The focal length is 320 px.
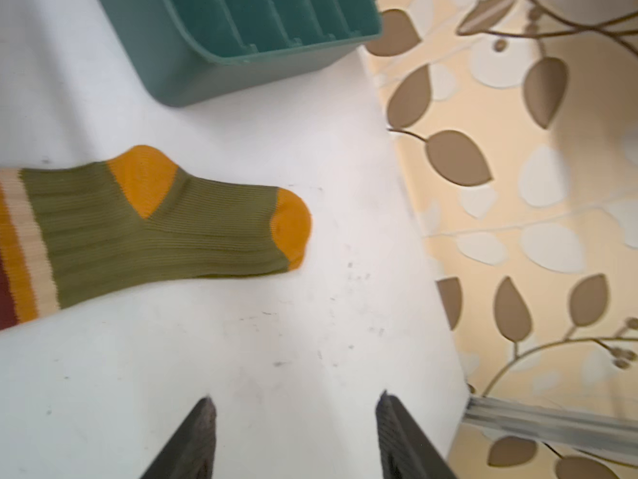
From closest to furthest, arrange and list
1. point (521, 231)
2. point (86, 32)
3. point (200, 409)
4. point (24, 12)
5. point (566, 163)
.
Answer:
point (200, 409) < point (24, 12) < point (86, 32) < point (566, 163) < point (521, 231)

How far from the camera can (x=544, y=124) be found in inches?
18.15

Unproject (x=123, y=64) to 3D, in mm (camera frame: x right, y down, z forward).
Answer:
(-154, -128, 240)

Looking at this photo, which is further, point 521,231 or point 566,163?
point 521,231

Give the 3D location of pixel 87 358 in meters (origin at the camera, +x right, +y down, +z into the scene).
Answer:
(-0.146, 0.070, 0.195)

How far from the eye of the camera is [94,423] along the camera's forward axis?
7.58 inches

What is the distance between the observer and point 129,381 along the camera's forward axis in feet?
0.691

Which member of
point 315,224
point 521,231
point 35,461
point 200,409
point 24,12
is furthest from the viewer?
point 521,231

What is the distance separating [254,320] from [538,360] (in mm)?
508

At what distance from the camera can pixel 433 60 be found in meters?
0.515

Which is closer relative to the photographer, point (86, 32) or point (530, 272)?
point (86, 32)

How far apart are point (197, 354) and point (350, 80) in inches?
16.49

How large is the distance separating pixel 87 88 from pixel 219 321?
19.2 centimetres

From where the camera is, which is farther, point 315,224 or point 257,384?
point 315,224

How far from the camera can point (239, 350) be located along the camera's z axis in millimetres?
277

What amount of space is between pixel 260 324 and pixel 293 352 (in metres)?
0.049

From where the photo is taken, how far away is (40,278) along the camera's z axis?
0.179 m

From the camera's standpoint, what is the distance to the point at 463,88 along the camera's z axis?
19.81 inches

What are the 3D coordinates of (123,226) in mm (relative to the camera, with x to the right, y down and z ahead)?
(-136, -9, 215)

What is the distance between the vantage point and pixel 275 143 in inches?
13.87

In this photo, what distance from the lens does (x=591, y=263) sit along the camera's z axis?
479mm

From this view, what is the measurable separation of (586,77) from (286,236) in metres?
0.423

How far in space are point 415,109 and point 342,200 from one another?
0.791ft
